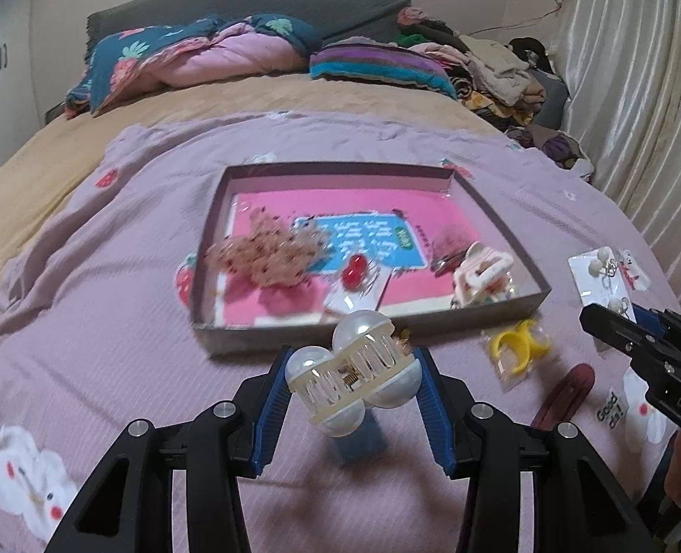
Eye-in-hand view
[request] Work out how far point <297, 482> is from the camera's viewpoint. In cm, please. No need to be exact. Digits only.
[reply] 15
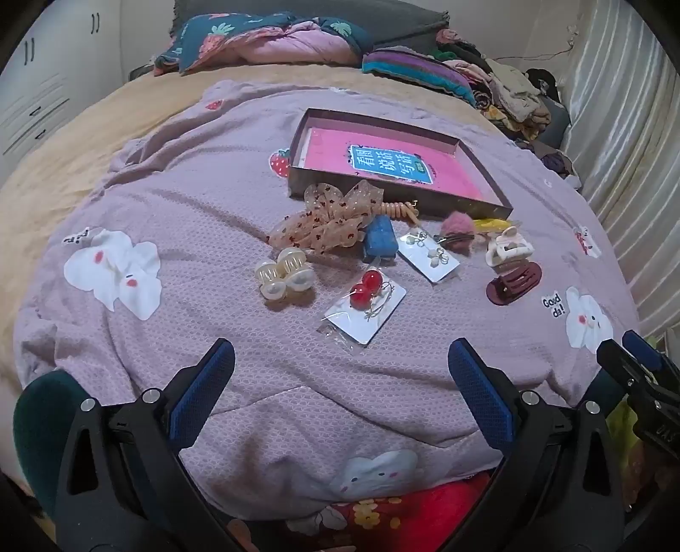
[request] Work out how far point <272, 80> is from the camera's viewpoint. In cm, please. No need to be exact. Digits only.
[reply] 69
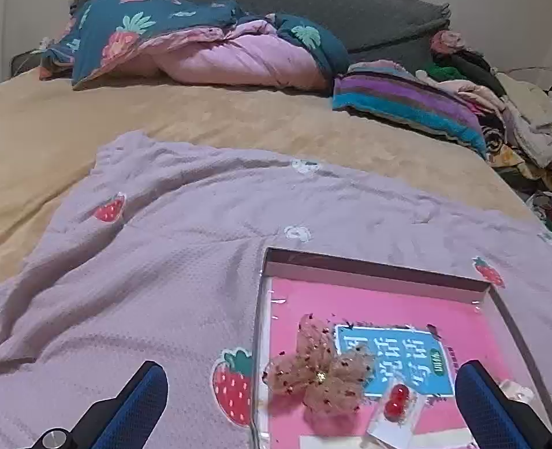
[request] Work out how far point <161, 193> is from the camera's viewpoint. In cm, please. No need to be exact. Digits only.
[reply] 48
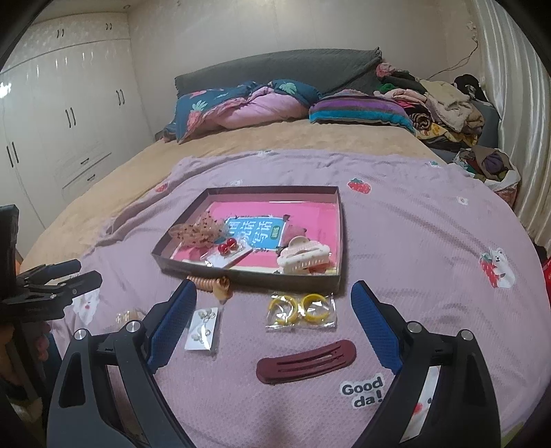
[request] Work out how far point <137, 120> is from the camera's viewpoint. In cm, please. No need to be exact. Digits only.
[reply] 211
